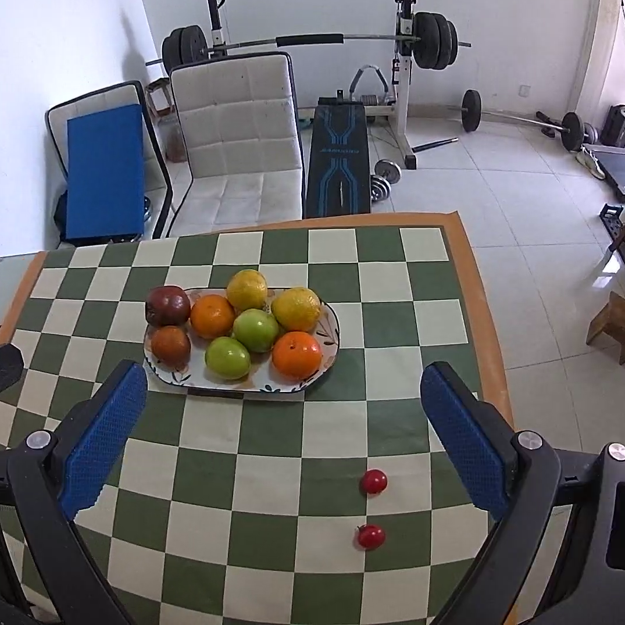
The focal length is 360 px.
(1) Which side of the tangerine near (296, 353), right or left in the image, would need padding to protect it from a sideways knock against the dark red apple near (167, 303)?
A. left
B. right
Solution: A
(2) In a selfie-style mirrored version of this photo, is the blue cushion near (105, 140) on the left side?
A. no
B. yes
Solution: A
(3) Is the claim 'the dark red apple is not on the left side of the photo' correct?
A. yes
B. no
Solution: B
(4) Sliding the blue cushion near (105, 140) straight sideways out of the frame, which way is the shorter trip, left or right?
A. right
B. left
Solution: B
